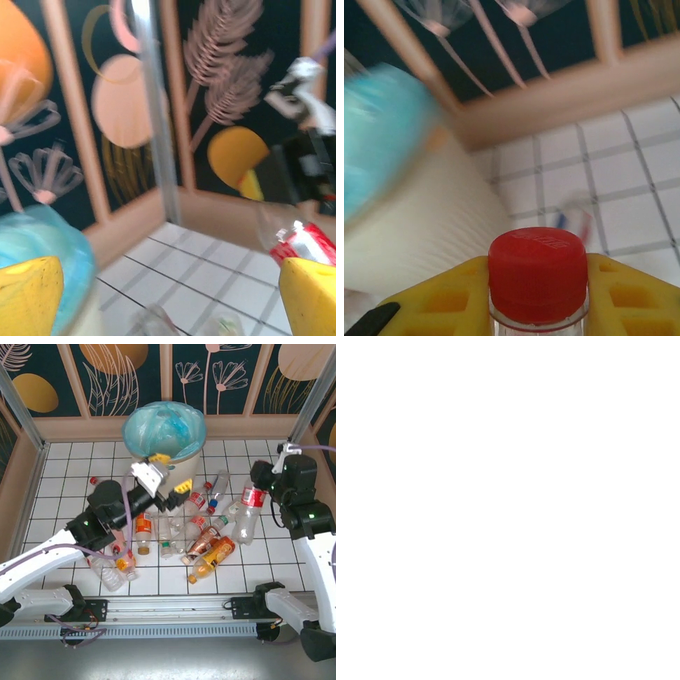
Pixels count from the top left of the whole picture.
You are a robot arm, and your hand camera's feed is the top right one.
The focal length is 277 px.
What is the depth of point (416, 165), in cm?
26.3
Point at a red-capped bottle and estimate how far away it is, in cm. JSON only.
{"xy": [537, 269], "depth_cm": 7.4}
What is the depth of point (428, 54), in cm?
52.0
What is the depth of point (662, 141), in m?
0.517
